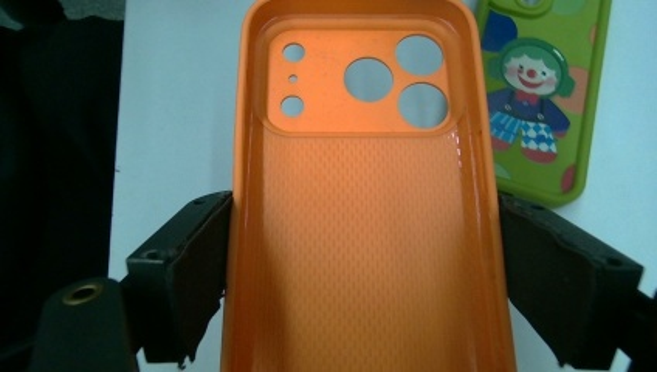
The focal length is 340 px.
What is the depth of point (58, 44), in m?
0.290
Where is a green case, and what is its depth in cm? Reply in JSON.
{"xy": [544, 34], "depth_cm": 19.6}
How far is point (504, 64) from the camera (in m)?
0.190
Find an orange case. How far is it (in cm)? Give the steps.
Pixel: (366, 290)
Edge pixels: (234, 186), (493, 186)
Span in the image = 493 - 234 = 259 px
Real span ≈ 6.5 cm
Distance = focal length × real span / span in the image = 340 × 6.5 / 259 = 8.5 cm
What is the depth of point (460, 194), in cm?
9.2
